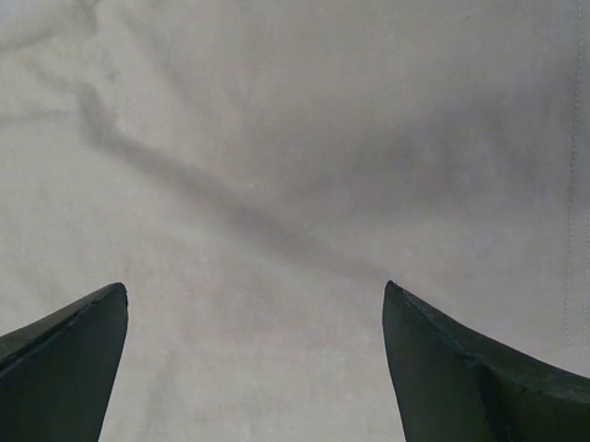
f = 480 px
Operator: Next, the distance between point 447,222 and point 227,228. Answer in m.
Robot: about 0.091 m
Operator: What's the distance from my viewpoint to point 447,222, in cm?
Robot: about 20.1 cm
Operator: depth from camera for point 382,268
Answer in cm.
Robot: about 20.7 cm
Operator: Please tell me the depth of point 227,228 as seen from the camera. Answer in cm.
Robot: about 20.3 cm
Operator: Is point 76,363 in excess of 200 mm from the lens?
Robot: no
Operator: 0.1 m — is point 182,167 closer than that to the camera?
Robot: no
